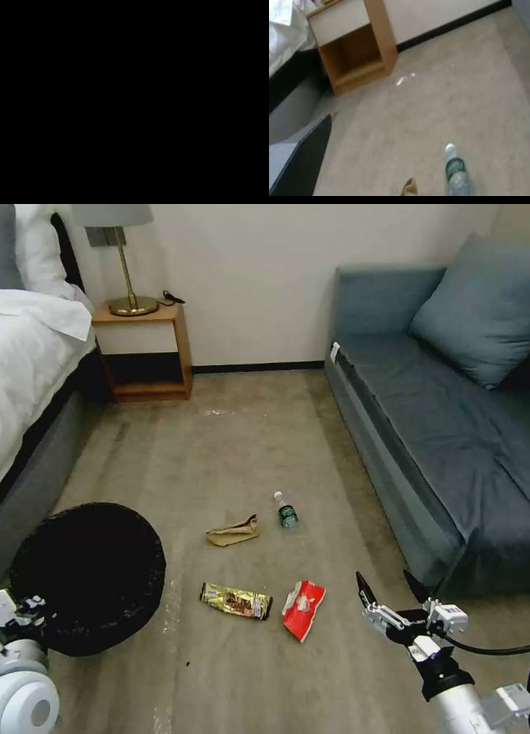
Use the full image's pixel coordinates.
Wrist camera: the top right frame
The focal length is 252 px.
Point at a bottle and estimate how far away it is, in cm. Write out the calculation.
Location: (457, 172)
Opposite edges: (445, 175), (468, 171)
Apparent size = √((468 − 445)² + (175 − 171)²) = 23 px
Physical size ≈ 5.8 cm
Distance = focal length × physical size ÷ apparent size = 252 × 5.8 ÷ 23 = 63.5 cm
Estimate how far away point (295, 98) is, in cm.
143.4
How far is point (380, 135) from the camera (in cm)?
106.2
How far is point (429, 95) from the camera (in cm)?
116.9
